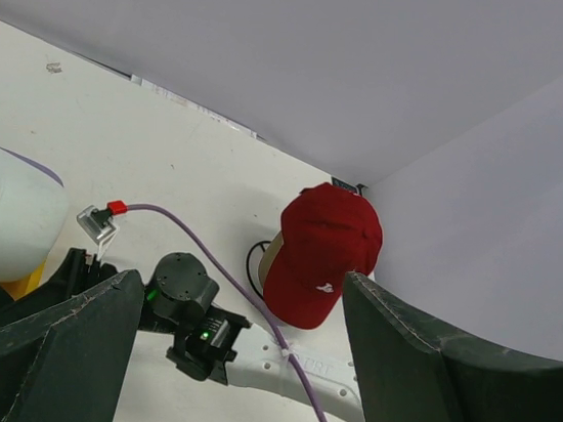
> The white hat at pixel (0, 203) is the target. Which way does the red cap at pixel (330, 225) have to move in the image to reach it, right or left?
Left
> In terms of width, is the red cap at pixel (330, 225) larger than 3 in? Reply YES or NO.
YES
